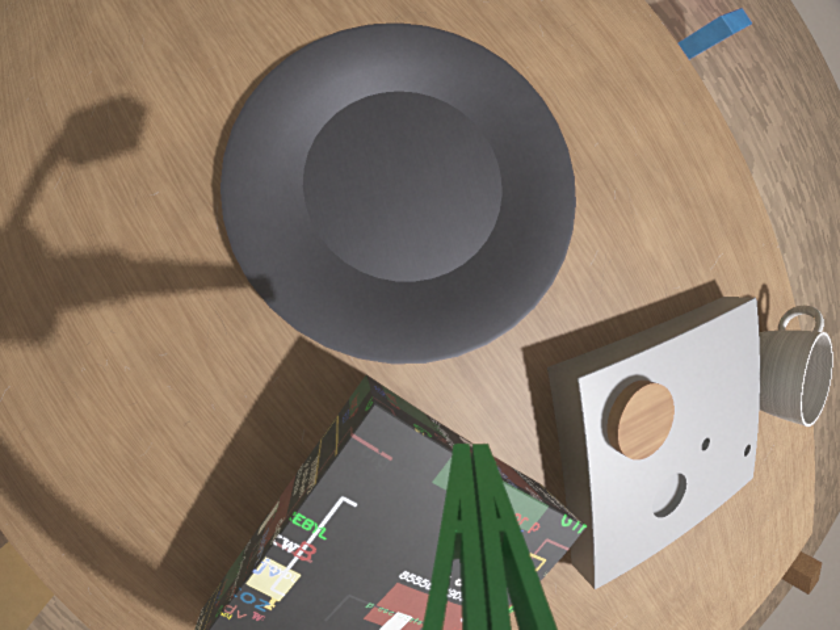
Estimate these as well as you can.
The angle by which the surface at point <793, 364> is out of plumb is 1 deg.
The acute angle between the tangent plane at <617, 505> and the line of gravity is 90 deg.
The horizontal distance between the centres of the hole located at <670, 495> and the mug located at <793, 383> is 19.5 cm.
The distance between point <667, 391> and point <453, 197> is 19.1 cm.
